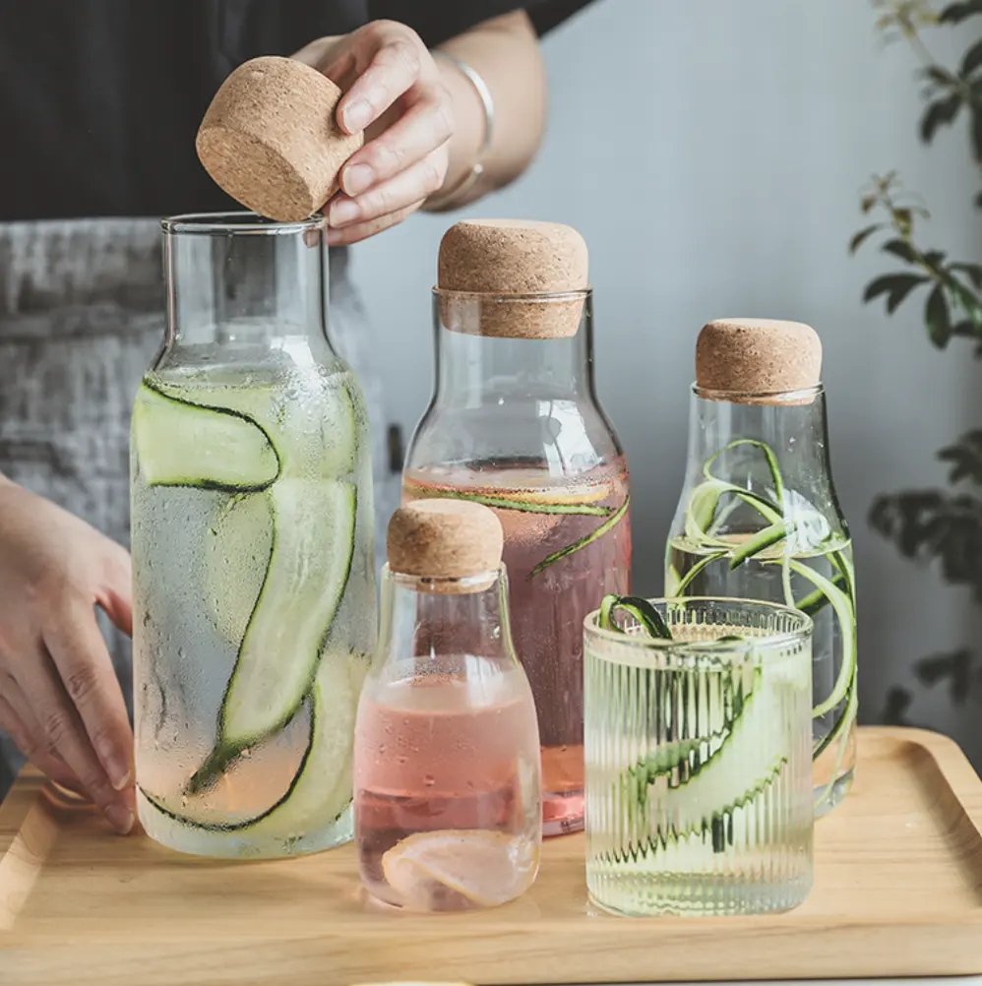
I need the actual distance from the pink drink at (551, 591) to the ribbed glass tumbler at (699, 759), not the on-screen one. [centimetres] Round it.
Best guess: 11 cm.

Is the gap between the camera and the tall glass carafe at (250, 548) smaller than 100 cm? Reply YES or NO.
YES

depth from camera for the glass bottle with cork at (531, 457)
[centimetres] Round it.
Roughly 87 cm.

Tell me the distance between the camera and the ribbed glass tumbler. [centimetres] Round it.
The ribbed glass tumbler sits about 79 cm away.

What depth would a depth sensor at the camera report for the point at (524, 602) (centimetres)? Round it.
Estimated at 87 cm.

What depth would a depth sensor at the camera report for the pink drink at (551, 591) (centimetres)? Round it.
I'd estimate 87 cm.

